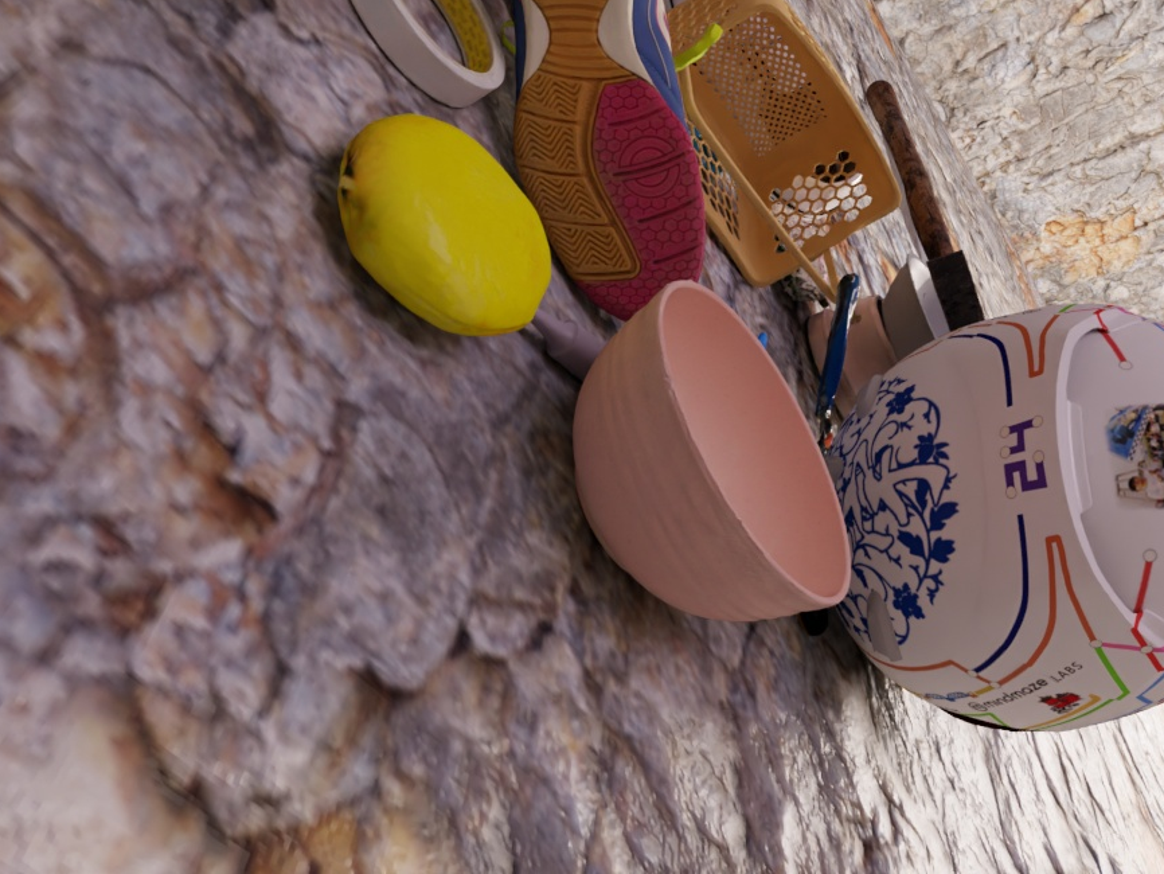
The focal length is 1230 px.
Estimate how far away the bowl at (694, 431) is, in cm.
52.5
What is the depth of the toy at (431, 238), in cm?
46.6
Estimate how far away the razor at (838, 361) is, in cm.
79.9
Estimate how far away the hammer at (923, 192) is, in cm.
90.3
